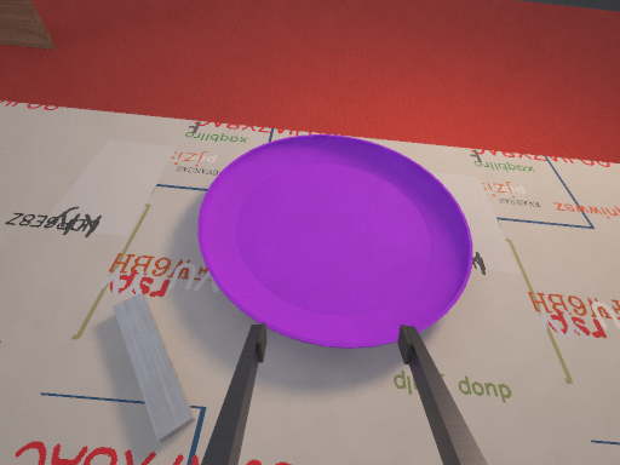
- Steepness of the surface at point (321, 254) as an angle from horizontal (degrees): 0°
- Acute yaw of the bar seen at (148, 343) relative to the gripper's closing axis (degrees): 55°
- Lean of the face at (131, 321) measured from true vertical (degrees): 90°
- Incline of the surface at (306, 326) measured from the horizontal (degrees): 24°
